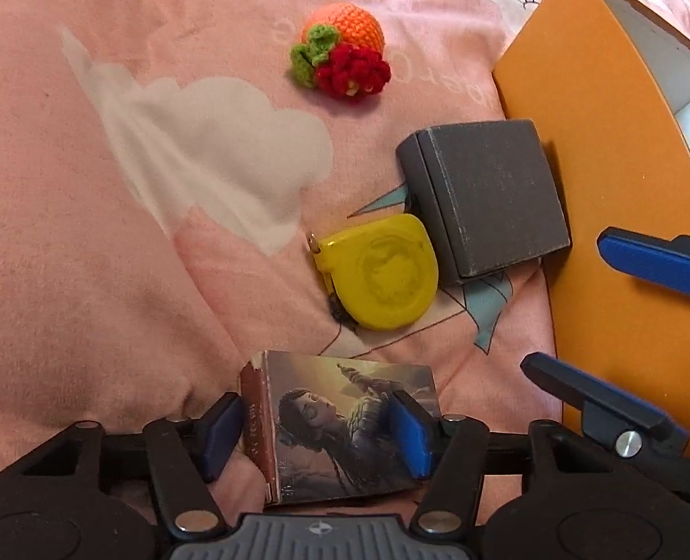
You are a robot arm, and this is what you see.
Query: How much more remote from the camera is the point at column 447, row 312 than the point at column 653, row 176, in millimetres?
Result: 60 mm
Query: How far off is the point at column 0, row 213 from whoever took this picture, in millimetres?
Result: 71 mm
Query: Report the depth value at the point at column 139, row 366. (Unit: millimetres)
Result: 104 mm
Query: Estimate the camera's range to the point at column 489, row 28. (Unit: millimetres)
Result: 260 mm
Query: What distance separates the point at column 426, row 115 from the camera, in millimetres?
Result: 214 mm
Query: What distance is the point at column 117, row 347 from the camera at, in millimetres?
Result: 98 mm
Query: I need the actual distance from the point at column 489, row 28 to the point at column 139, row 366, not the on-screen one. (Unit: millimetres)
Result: 316 mm
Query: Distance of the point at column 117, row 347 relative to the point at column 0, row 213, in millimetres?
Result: 48 mm
